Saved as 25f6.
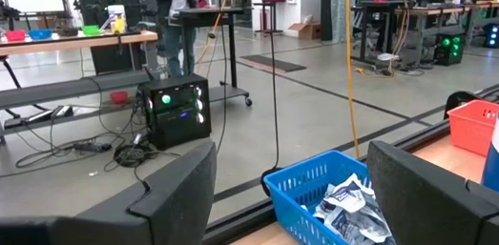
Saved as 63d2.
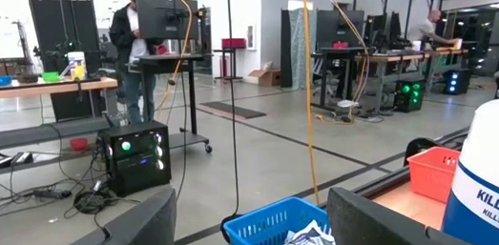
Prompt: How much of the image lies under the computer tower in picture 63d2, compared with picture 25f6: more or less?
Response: less

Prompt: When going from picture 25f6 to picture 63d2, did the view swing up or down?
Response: up

